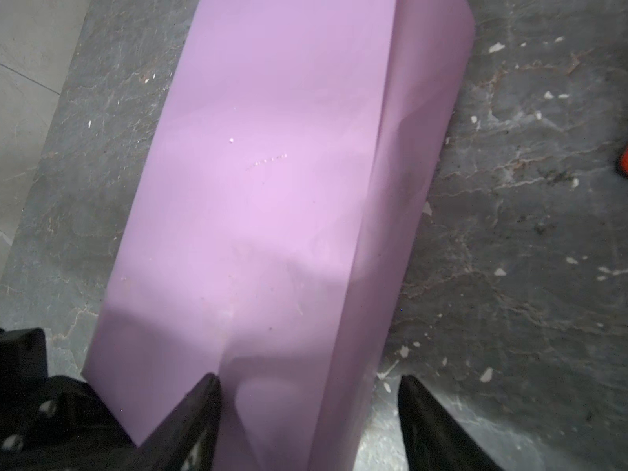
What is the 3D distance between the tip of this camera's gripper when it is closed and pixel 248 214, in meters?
0.063

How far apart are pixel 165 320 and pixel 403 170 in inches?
4.42

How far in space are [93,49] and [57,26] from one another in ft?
0.571

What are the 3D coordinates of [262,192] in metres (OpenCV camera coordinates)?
(-0.020, -0.015, 0.100)

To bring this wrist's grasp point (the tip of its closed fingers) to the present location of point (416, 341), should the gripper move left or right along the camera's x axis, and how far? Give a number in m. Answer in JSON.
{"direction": "right", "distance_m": 0.056}

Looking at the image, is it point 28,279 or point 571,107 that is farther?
point 28,279

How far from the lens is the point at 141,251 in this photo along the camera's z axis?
130mm

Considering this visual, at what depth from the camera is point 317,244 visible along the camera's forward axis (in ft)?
0.282

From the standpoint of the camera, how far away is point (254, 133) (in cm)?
10.8

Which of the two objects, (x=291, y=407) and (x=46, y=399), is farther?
(x=46, y=399)

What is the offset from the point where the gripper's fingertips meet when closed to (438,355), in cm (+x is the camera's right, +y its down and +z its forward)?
(6.5, 0.6, 3.9)

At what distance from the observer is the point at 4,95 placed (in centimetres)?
44.5

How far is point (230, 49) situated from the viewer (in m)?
0.124

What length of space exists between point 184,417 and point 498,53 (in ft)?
0.678

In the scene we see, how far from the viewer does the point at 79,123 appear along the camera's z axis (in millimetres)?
383

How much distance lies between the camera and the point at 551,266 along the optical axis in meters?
0.120

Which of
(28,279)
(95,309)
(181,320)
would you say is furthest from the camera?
(28,279)

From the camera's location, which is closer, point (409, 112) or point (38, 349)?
point (409, 112)

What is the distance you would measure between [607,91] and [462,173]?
2.55 inches

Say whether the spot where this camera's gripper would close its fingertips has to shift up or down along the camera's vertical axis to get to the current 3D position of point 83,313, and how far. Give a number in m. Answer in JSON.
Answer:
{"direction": "down", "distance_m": 0.031}

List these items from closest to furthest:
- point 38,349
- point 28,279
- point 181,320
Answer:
point 181,320, point 38,349, point 28,279

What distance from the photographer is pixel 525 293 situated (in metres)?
0.122

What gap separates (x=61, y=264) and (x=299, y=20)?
41.2 cm

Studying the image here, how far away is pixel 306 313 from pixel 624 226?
0.451 feet

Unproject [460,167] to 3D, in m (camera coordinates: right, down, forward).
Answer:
(0.079, -0.034, 0.143)

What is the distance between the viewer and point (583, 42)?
128mm

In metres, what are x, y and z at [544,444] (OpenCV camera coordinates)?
(0.097, 0.082, 0.111)
